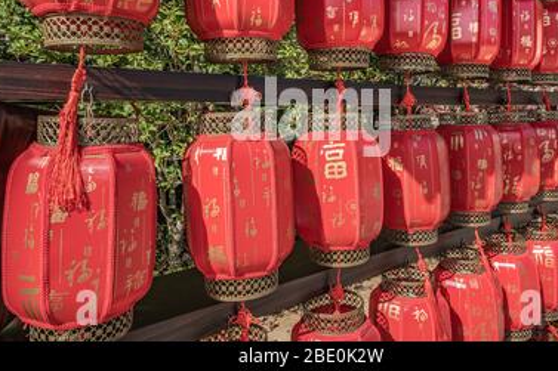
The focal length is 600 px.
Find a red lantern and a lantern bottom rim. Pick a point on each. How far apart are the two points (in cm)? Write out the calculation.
Red lantern: pixel (82, 238), depth ≈ 101.3 cm
Lantern bottom rim: pixel (86, 331), depth ≈ 107.4 cm
Gap in the image plane ≈ 17.8 cm
Depth gap = 107.4 − 101.3 = 6.1 cm
Distance = √(gap in the image plane² + depth gap²) = √(17.8² + 6.1²) = 18.8 cm
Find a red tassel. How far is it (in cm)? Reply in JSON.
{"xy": [68, 151], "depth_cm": 102.2}
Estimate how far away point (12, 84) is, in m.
1.130
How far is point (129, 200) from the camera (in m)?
1.063
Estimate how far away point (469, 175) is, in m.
1.862
